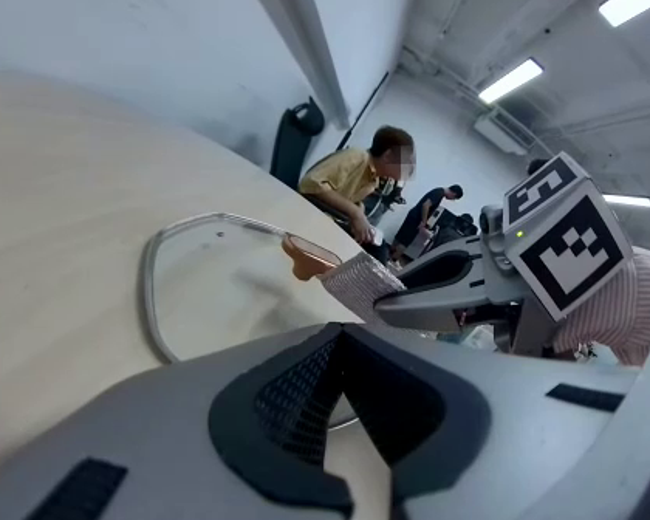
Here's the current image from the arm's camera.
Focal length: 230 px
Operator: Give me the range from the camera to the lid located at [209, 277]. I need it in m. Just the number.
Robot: 0.233
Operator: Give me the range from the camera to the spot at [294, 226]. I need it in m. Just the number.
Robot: 0.496
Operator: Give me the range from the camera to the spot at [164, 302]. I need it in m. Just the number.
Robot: 0.178
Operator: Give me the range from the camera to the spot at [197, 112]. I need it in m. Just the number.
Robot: 0.838
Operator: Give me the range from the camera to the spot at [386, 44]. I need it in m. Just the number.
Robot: 1.868
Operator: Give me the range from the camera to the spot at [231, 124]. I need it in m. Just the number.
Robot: 1.116
